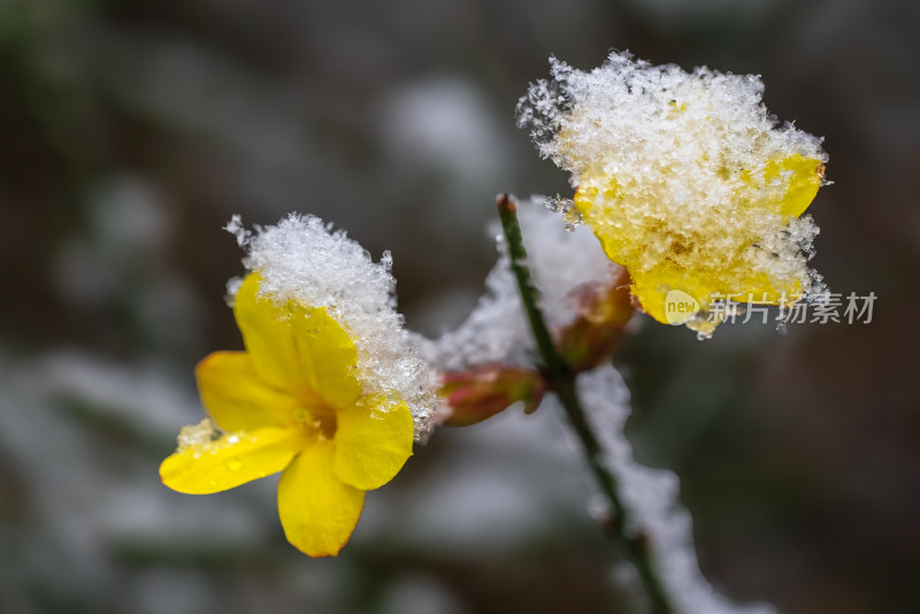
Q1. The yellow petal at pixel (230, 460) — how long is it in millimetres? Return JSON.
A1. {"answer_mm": 11}

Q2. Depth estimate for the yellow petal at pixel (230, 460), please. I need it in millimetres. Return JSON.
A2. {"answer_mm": 92}

